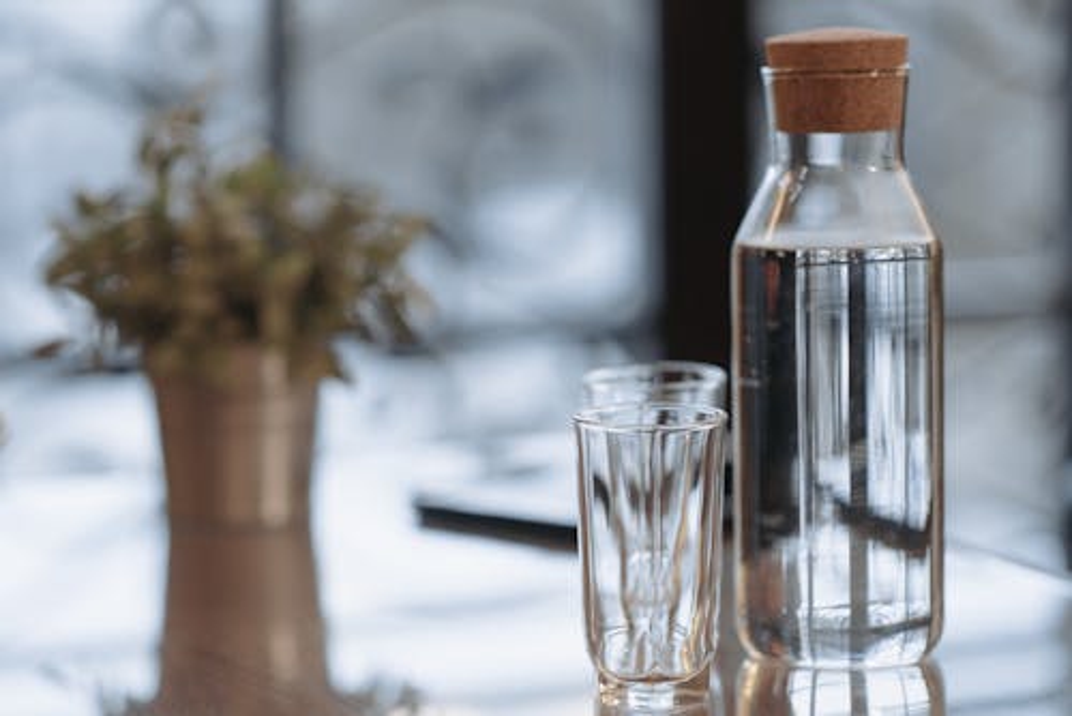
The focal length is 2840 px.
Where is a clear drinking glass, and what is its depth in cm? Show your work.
Pixel: (657, 384)
Opposite edges: (584, 384), (725, 382)
Size in the image = √((725 − 584)² + (384 − 382)²) = 141 px
Physical size ≈ 7.5 cm
Distance from the camera = focal length × physical size / size in the image = 2840 × 7.5 / 141 = 151.1 cm
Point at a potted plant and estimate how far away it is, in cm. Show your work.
Pixel: (232, 309)
Opposite edges: (194, 108), (275, 524)
Size in the image = √((275 − 194)² + (524 − 108)²) = 424 px
Physical size ≈ 24.4 cm
Distance from the camera = focal length × physical size / size in the image = 2840 × 24.4 / 424 = 163.4 cm
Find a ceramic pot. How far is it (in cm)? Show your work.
Pixel: (239, 442)
Opposite edges: (236, 348), (241, 524)
Size in the image = √((241 − 236)² + (524 − 348)²) = 176 px
Physical size ≈ 10.1 cm
Distance from the camera = focal length × physical size / size in the image = 2840 × 10.1 / 176 = 163.0 cm
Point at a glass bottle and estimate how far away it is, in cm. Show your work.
Pixel: (839, 367)
Opposite edges: (839, 28), (839, 663)
Size in the image = 663 − 28 = 635 px
Physical size ≈ 28.5 cm
Distance from the camera = focal length × physical size / size in the image = 2840 × 28.5 / 635 = 127.5 cm
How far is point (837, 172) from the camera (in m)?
1.28
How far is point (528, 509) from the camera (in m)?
1.63
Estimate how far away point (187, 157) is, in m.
1.68
